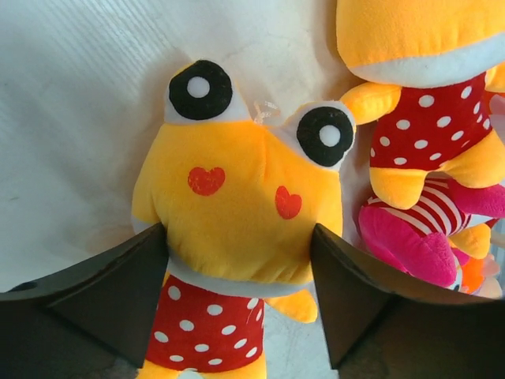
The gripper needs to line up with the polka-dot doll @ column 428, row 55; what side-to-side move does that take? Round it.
0.10 metres right.
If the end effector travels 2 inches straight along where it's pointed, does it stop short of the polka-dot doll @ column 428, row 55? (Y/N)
Y.
